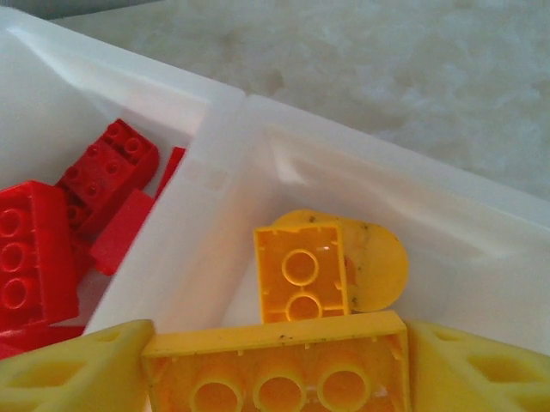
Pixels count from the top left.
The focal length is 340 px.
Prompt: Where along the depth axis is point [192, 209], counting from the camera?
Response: About 11.2 cm from the camera.

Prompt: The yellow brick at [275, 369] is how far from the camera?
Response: It's roughly 8.1 cm from the lens.

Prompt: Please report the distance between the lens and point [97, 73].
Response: Around 14.5 cm.

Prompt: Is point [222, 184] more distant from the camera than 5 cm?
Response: yes

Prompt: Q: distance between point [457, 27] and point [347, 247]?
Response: ~16.7 cm

